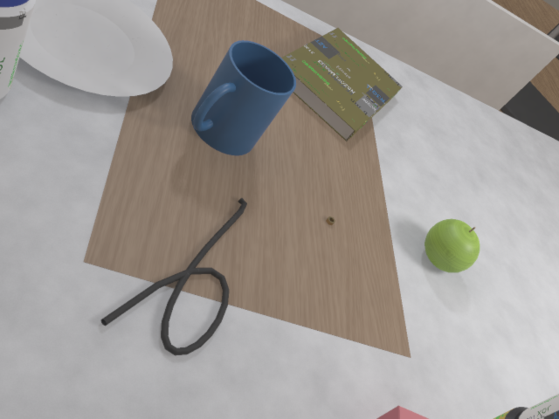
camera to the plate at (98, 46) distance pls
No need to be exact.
approx. 0.69 m
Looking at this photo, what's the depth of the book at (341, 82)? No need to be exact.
approx. 0.90 m
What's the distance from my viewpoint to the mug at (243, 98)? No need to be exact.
approx. 0.64 m
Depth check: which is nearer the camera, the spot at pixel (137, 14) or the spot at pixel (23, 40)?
the spot at pixel (23, 40)
